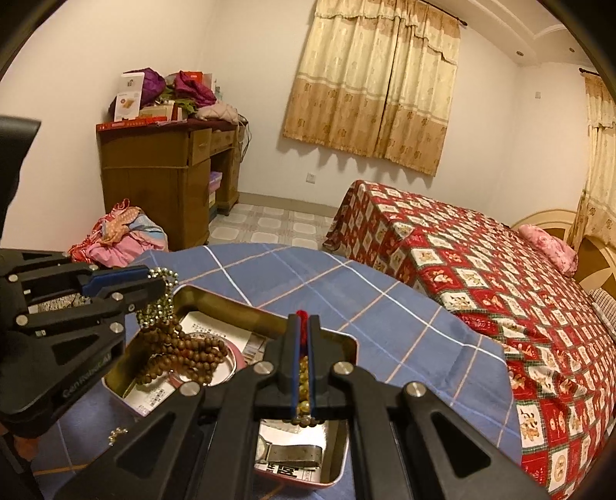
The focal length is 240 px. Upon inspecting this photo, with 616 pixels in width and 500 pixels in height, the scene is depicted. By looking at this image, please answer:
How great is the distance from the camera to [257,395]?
6.8cm

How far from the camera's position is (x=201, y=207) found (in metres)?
1.24

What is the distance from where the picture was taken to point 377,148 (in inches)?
73.24

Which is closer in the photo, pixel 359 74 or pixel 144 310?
pixel 144 310

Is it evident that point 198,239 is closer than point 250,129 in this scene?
Yes

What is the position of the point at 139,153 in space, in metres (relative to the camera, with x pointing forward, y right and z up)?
(0.846, -0.775, 0.524)

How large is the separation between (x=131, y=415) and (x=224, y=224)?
175.7 cm

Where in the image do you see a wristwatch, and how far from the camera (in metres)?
(284,453), 0.138 metres

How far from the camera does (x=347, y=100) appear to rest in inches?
64.26

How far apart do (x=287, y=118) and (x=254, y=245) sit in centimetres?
179.3

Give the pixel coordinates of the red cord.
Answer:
(303, 323)

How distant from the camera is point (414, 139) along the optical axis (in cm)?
176.6

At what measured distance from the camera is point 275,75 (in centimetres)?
155.9

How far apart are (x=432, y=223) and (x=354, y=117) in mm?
1417

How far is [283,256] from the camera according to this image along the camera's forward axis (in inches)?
15.53

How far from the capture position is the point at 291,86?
1.62 m

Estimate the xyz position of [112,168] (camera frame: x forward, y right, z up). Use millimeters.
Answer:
(869, -987, 494)

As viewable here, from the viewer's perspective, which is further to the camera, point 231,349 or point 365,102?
point 365,102

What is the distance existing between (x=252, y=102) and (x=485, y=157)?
2451 millimetres

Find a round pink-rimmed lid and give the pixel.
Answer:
(231, 365)
